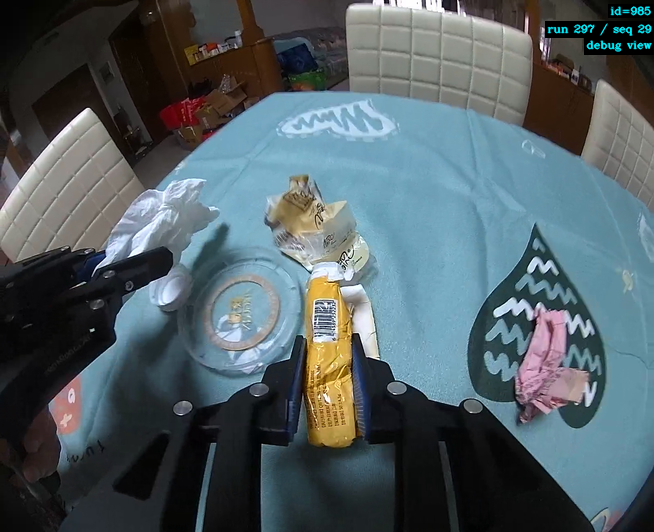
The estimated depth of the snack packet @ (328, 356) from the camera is 0.102m.
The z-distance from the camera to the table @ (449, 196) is 0.195m.
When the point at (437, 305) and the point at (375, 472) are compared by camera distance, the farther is the point at (437, 305).
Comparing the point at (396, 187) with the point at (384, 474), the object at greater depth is the point at (396, 187).
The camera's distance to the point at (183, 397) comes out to 0.133m.
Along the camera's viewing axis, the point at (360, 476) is 0.101m out.
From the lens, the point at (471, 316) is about 0.139m away.
